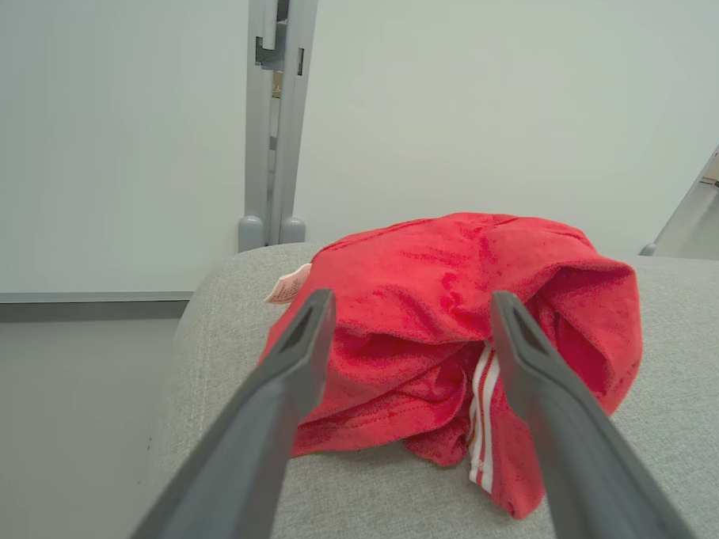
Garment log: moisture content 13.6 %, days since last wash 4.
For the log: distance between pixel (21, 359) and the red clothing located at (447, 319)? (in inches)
About 28.8 inches
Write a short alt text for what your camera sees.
Crumpled red garment on grey upholstery
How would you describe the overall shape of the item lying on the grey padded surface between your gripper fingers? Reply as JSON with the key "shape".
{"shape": "irregular crumpled heap"}
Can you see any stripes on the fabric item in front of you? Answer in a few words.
Yes, there are stripes.
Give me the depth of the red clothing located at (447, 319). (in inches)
About 7.1 inches
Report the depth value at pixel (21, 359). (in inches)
About 24.9 inches
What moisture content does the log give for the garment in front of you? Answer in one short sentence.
The log gives its moisture content as 13.6 %.
